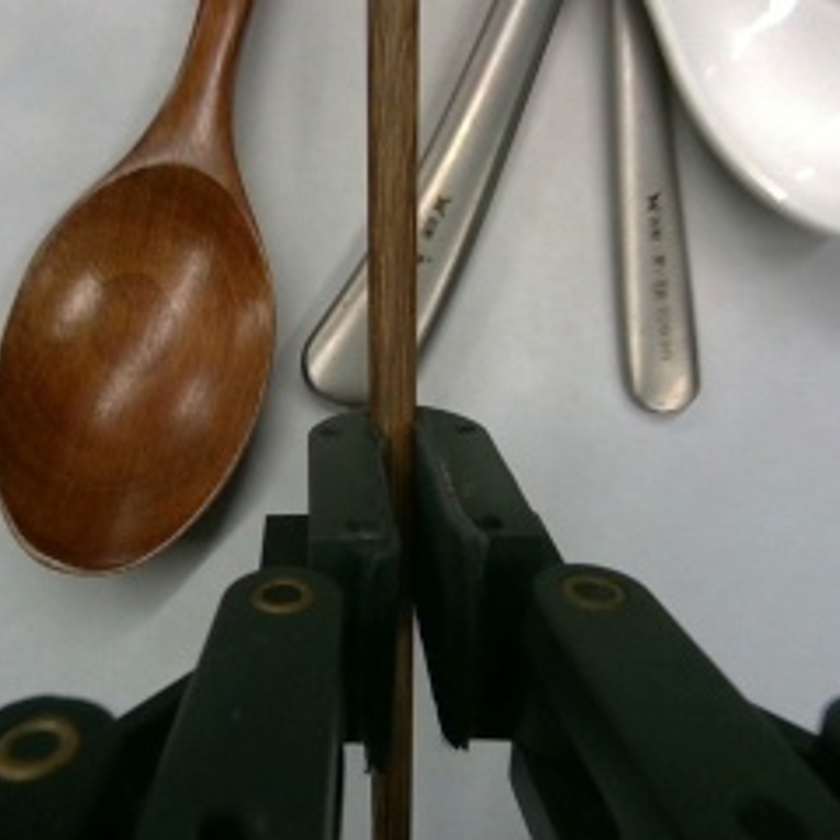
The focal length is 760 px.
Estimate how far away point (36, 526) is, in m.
0.11
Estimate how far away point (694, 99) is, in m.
0.13
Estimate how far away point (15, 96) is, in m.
0.14
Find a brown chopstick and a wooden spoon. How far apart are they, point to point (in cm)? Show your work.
Brown chopstick: pixel (393, 211), depth ≈ 9.0 cm
Wooden spoon: pixel (131, 358), depth ≈ 12.3 cm
Offset in the image plane ≈ 4.2 cm
Depth offset = 12.3 - 9.0 = 3.3 cm
Distance = sqrt(offset in the image plane^2 + depth offset^2) = sqrt(4.2^2 + 3.3^2) = 5.3 cm
